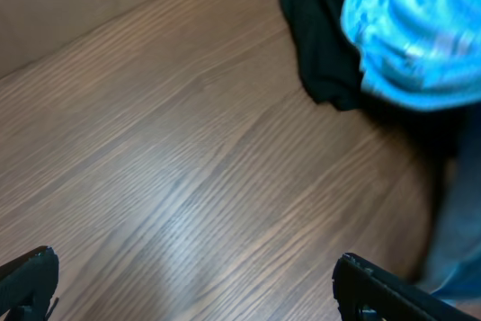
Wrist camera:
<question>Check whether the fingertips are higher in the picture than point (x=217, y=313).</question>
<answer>Yes</answer>
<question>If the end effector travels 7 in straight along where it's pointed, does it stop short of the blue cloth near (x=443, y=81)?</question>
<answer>Yes</answer>
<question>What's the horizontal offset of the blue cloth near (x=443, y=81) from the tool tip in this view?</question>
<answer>Right: 30.6 cm</answer>
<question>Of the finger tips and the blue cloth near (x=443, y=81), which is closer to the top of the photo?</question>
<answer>The blue cloth near (x=443, y=81)</answer>
